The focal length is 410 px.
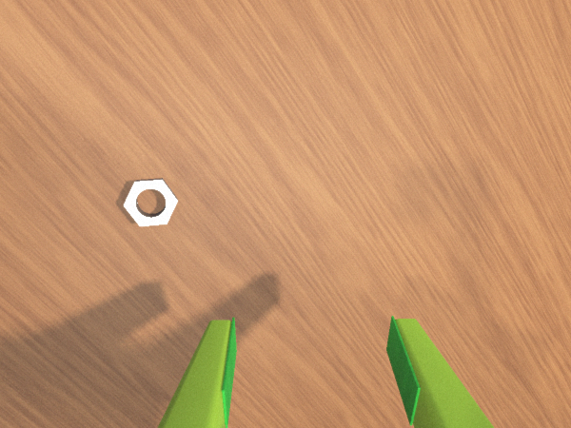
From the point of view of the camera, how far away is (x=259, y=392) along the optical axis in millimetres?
181

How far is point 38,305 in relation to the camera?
0.496ft

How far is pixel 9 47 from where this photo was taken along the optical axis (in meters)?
0.136

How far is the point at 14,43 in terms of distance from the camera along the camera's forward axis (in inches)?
5.37

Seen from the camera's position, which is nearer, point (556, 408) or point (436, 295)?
point (436, 295)

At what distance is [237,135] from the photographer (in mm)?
160

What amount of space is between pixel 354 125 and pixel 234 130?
0.050 metres

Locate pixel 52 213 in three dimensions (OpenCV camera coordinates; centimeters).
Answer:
(-8.3, 0.0, 14.7)

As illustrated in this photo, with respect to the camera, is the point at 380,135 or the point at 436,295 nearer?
the point at 380,135

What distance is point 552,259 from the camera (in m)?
0.213

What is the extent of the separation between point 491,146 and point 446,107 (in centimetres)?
3.1

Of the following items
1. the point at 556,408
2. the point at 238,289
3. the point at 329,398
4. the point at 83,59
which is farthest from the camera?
the point at 556,408

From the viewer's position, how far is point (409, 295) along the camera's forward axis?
0.193 metres

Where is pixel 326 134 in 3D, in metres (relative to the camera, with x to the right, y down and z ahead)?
(0.017, -0.033, 0.170)

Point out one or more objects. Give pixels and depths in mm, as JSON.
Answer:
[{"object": "nut", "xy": [146, 216], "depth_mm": 149}]

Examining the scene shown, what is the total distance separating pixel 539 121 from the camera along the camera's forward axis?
0.197 metres

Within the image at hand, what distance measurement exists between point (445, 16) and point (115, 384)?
0.666ft

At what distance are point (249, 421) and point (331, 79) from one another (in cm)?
15.1
